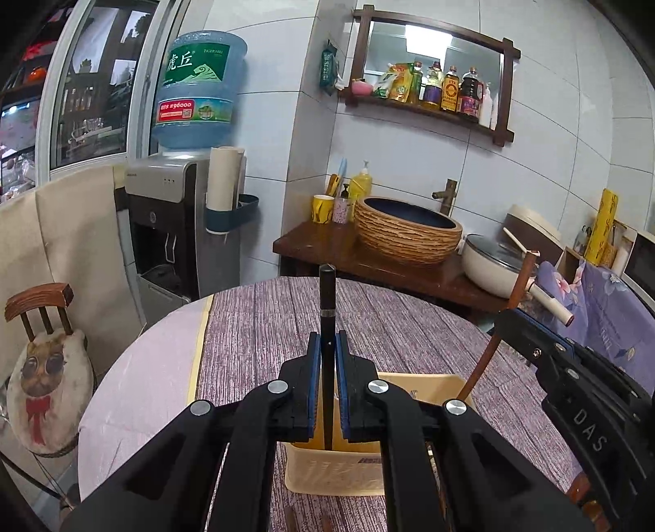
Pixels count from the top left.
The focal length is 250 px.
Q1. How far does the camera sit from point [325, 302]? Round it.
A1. 11 cm

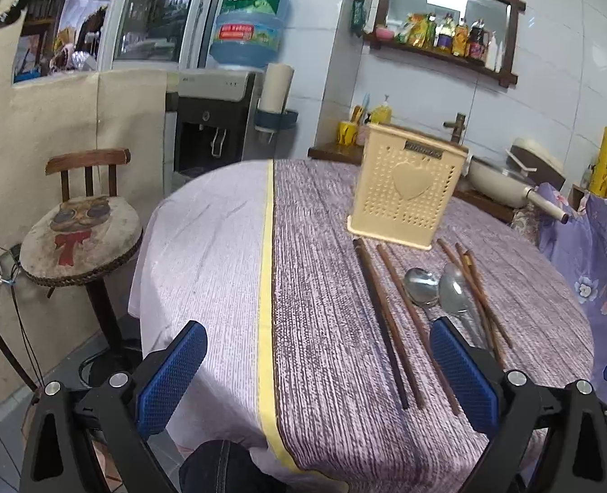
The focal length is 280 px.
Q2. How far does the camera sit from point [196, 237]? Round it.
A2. 32 cm

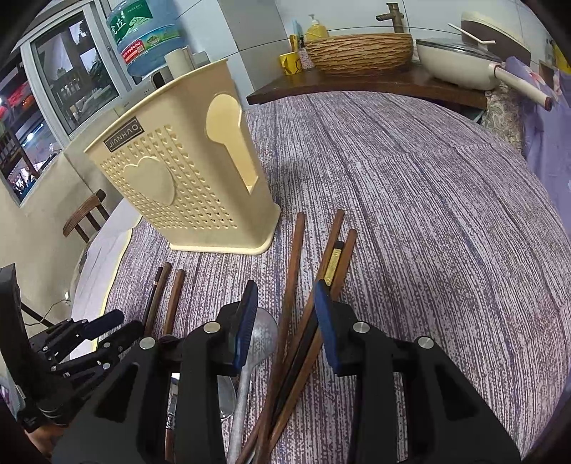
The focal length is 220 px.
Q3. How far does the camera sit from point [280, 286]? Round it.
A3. 17 cm

